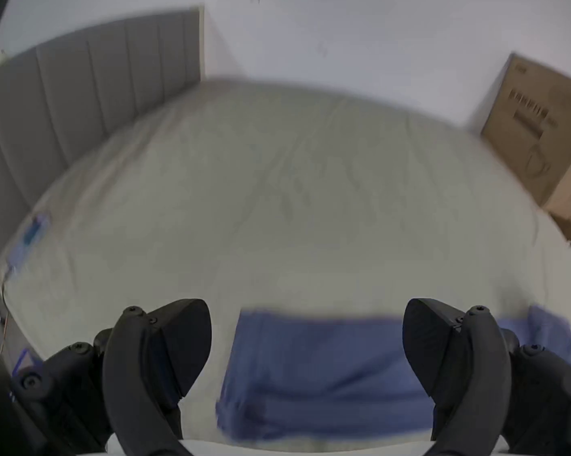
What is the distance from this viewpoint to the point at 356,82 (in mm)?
864

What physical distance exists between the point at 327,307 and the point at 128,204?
393 mm

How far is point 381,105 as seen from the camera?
2.699 feet

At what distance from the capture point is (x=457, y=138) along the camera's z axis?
718 millimetres

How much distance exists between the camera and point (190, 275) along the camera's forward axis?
307mm

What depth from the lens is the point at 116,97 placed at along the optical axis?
1.657ft

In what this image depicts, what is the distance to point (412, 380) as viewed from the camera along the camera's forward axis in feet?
0.718

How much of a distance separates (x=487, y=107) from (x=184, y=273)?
141.5 centimetres

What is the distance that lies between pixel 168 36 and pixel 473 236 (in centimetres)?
114.8

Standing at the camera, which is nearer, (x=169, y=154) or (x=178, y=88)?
(x=169, y=154)

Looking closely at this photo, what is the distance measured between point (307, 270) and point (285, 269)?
0.031m

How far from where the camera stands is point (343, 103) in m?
0.776

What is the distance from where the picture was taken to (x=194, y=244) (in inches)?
13.35

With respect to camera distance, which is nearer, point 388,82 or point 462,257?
point 462,257

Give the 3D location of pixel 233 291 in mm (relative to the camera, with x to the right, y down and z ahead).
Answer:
(-70, 86, 298)

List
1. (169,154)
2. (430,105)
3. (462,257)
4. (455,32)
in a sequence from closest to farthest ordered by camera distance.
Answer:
1. (462,257)
2. (169,154)
3. (455,32)
4. (430,105)

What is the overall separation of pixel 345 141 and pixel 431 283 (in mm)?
424

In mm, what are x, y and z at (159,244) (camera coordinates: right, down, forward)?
(-200, 31, 332)

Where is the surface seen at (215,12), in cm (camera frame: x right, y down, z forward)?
(-36.3, -96.9, 70.0)

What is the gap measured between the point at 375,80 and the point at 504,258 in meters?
0.902

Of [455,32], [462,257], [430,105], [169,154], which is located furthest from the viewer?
[430,105]

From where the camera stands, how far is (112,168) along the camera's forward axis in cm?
43.9
